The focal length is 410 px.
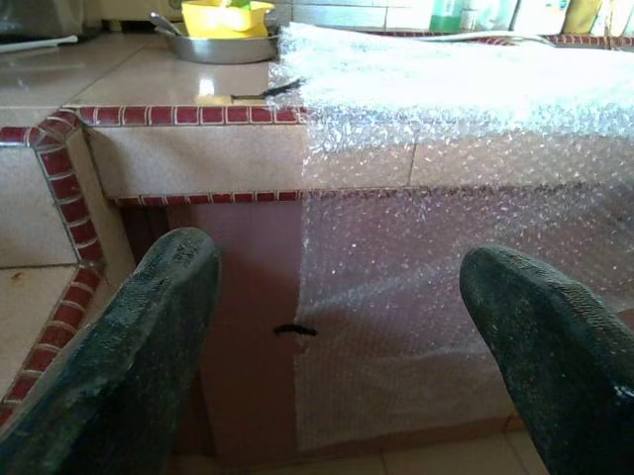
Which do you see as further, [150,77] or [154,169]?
[150,77]

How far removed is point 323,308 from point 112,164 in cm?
27.4

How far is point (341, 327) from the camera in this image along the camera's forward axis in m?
0.52

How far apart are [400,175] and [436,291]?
18.8cm

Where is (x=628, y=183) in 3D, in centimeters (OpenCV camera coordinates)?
(30.4, -5.0, 38.7)

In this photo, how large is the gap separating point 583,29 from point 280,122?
89.6 centimetres

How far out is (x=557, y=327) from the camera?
0.07m

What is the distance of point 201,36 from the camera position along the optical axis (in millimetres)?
459

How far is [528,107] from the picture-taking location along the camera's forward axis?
339 mm

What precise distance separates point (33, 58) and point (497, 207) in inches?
21.36

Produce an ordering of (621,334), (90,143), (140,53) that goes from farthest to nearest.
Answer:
(140,53), (90,143), (621,334)

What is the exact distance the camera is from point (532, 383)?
75mm

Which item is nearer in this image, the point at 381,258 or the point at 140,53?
the point at 381,258

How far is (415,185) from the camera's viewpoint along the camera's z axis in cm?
36.6

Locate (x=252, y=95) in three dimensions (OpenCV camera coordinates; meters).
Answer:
(-0.060, -0.126, 0.362)

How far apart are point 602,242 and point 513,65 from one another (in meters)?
0.23

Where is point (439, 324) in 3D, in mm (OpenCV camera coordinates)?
(160, 119, 528)

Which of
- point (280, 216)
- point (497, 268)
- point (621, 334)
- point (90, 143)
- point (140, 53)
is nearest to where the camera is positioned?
point (621, 334)

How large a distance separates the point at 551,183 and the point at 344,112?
0.21 metres

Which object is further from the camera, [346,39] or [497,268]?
[346,39]

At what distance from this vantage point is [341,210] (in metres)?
0.38

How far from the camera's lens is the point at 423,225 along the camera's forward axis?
403mm

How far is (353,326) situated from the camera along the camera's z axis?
0.51 m
